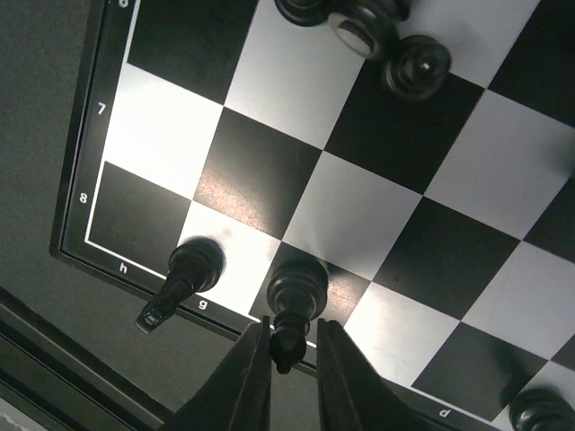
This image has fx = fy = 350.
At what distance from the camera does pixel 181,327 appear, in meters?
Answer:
0.151 m
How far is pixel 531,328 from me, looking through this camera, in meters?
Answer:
0.109 m
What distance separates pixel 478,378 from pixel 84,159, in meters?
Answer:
0.151 m
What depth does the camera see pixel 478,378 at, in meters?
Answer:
0.118 m
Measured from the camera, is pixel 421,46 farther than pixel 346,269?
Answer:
No
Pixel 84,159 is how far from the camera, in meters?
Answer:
0.115 m
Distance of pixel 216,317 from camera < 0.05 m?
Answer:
No
